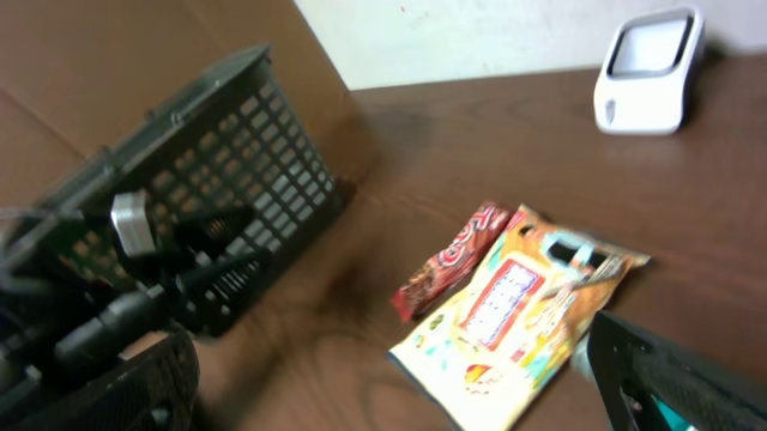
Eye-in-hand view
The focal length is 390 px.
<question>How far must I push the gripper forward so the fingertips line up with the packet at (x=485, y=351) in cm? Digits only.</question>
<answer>18.6</answer>
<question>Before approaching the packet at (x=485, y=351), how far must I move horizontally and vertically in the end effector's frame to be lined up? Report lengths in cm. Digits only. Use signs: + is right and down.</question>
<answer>9.1, 17.8</answer>
